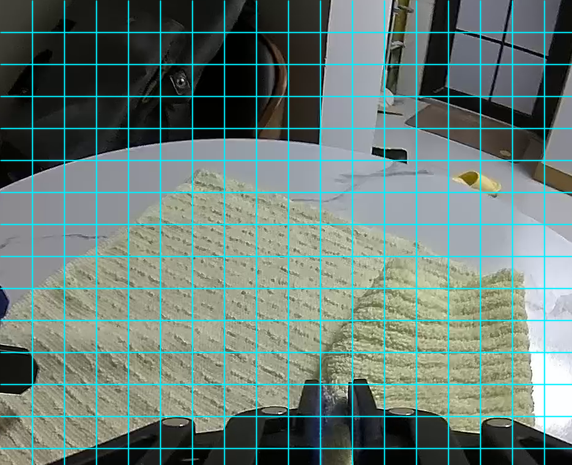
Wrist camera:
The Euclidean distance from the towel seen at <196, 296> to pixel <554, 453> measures 18.0 centimeters.
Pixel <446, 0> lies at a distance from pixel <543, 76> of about 62.6 centimeters.
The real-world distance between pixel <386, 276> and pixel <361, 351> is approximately 4.8 centimeters.
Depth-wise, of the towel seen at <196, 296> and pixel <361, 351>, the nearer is pixel <361, 351>.
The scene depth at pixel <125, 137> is 59.8 centimeters.
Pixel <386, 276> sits 21.4 centimeters from the camera.
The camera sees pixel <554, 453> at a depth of 6.6 centimeters.
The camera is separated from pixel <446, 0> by 200.3 centimeters.
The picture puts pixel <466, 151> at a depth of 191.2 centimeters.
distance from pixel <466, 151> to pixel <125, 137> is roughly 168.5 centimeters
